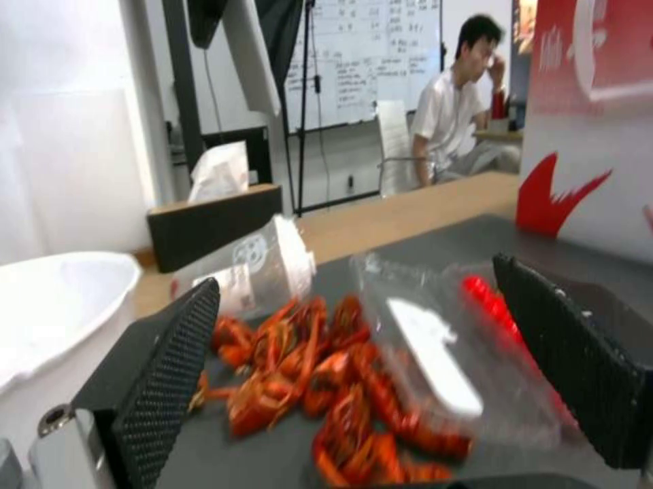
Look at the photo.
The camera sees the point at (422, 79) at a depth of 281.6 cm.
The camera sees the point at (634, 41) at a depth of 36.5 cm.
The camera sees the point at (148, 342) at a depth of 8.5 cm.
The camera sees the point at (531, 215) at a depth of 51.9 cm.
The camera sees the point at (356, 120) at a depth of 267.3 cm.
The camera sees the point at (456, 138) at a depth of 206.0 cm.
